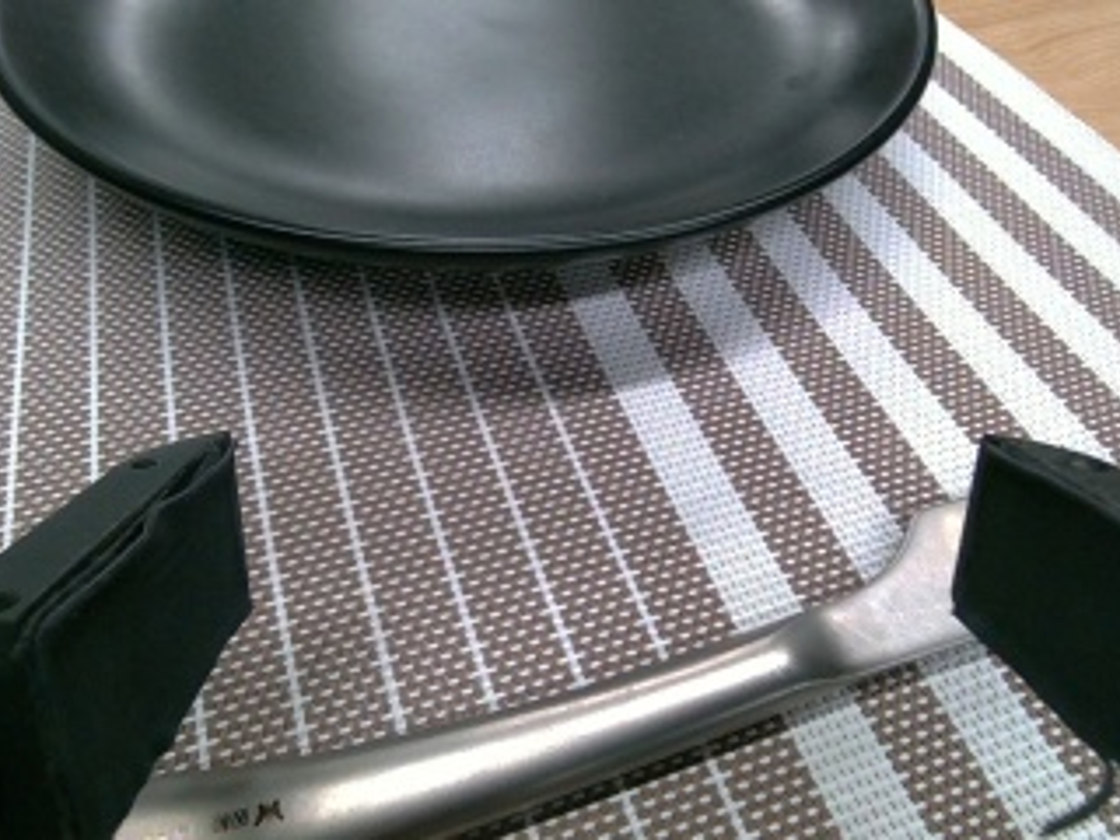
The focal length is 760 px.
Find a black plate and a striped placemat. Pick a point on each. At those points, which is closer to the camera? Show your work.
Black plate: pixel (358, 131), depth ≈ 16.9 cm
Striped placemat: pixel (586, 463), depth ≈ 12.9 cm
Compare the depths: 12.9 < 16.9
Closer: striped placemat
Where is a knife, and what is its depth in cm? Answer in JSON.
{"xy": [432, 782], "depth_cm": 9.4}
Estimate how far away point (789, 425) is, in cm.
13.5
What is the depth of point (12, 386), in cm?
13.4
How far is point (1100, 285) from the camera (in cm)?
15.9
